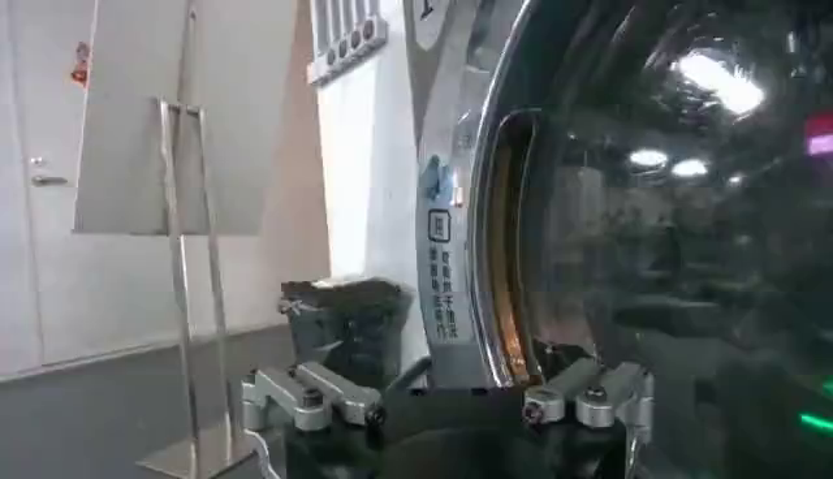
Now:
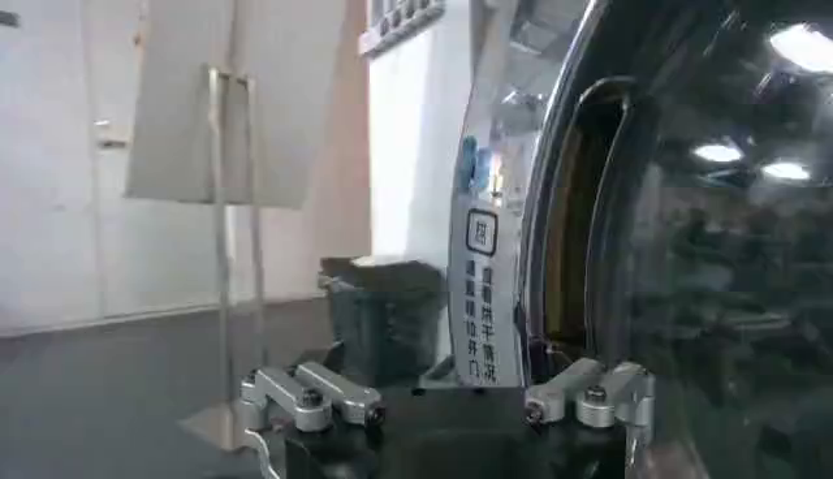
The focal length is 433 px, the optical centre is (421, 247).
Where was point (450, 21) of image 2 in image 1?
[393, 51]
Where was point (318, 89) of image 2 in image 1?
[269, 118]
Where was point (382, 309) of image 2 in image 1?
[344, 328]
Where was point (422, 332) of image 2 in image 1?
[385, 348]
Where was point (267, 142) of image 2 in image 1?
[220, 171]
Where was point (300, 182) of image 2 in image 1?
[255, 209]
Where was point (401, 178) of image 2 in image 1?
[356, 201]
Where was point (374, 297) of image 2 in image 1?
[335, 317]
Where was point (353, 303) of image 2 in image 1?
[315, 325]
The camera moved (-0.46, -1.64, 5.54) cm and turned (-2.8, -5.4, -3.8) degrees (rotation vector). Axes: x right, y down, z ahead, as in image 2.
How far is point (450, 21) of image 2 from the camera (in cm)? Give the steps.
Same point in image 1: (393, 51)
Lens distortion: small
Without the rotation = (393, 51) rotated by (2.8, 5.4, 3.8) degrees = (448, 25)
Shift in y = 25 - 21 = 4 px, too small to triangulate
Depth ≈ 152.1 cm
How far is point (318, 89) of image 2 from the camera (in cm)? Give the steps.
Same point in image 1: (269, 118)
Lens distortion: small
Without the rotation = (269, 118) rotated by (2.8, 5.4, 3.8) degrees = (321, 90)
Shift in x = 321 - 318 = 3 px, too small to triangulate
Depth ≈ 137.0 cm
